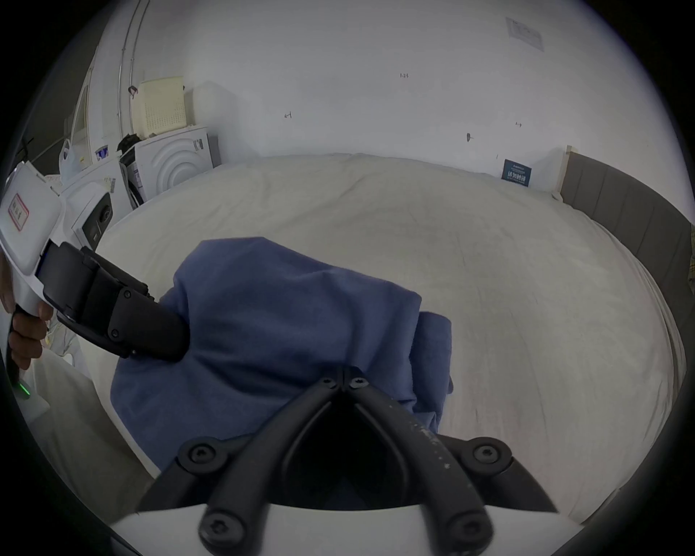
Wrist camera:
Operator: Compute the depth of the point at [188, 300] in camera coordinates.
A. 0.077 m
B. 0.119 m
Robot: B
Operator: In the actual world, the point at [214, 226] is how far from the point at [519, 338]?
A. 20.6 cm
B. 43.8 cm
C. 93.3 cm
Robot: B
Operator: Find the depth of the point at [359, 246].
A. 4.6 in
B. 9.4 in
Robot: B
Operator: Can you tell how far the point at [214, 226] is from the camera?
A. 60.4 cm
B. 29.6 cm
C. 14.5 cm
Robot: B
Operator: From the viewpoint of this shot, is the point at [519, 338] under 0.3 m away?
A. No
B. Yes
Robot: B
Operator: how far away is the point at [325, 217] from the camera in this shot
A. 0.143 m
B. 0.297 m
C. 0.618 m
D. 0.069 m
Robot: B
